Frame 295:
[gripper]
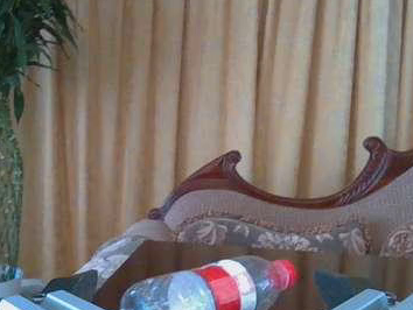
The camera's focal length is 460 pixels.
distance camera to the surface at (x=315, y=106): 2.39 m
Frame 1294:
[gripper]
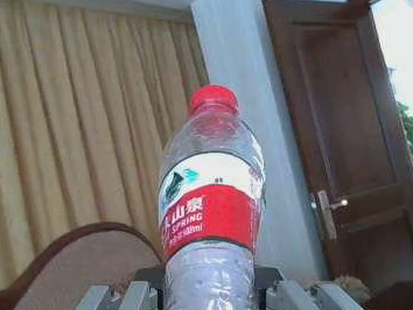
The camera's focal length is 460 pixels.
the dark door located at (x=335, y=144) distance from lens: 2.40 m
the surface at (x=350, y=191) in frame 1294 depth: 2.39 m
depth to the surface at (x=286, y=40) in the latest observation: 2.38 m
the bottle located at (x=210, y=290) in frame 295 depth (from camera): 0.40 m
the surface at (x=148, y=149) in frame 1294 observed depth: 2.83 m
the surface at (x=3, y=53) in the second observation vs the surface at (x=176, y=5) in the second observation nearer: The surface at (x=3, y=53) in the second observation
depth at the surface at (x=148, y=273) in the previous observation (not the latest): 0.60 m
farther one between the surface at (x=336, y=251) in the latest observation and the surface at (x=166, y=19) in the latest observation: The surface at (x=166, y=19) in the latest observation
